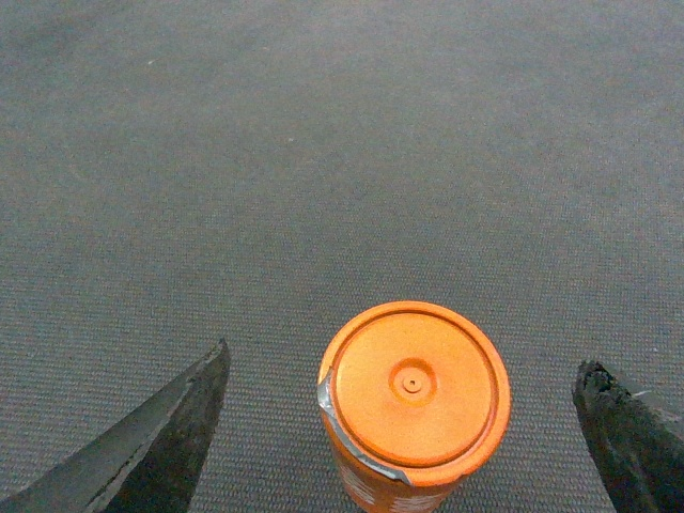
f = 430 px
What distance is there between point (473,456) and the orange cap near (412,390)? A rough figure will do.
2 cm
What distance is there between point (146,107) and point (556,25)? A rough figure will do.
42 cm
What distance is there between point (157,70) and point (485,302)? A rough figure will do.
36 cm
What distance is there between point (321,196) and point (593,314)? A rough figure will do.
16 cm
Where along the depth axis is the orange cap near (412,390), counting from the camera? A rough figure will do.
10 cm
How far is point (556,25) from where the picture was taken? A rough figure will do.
45 cm
